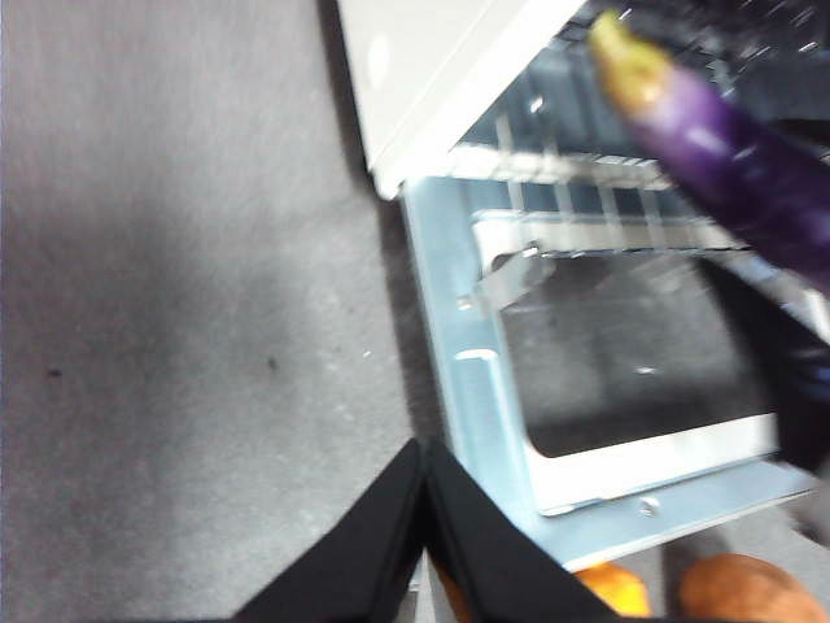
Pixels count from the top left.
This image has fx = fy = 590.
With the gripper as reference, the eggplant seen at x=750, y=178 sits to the right.
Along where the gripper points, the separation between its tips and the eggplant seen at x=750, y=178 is 10.0 cm.
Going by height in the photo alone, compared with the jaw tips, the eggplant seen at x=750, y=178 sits higher.
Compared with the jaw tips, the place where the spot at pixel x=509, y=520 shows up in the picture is lower.
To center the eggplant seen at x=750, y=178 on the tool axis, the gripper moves 11.0 cm to the right and 4.3 cm up.
